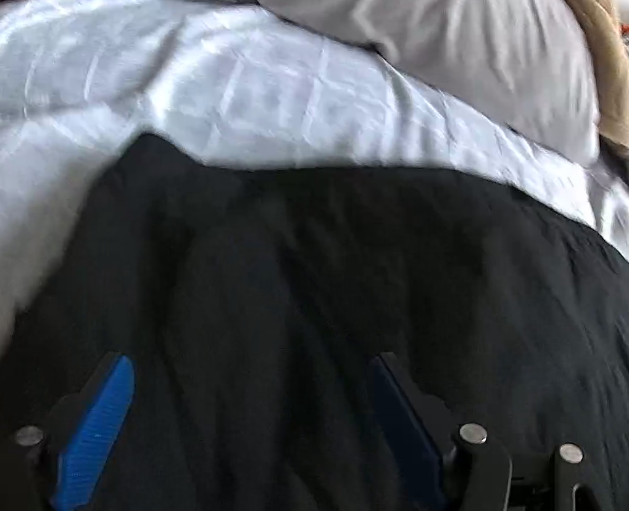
### What distance is the spot at (70, 61) from the camera at? Answer in a sentence.
The camera is separated from the spot at (70, 61) by 10.9 inches.

### What's the camera depth reading for the spot at (66, 345)? Answer in a sentence.
The spot at (66, 345) appears at a camera distance of 5.6 inches.

### Report the depth value at the black garment at (326, 315). Answer in a sentence. Write 'unknown' for anything that's not in the picture.
Looking through the camera, the black garment at (326, 315) is about 7.4 inches away.

### Please estimate how far the pale checked bedspread at (117, 56) lies from the spot at (179, 273). Answer in a sentence. Write 'unknown' for anything that's not in the picture.
Taking depth into account, the pale checked bedspread at (117, 56) and the spot at (179, 273) are 10.2 inches apart.

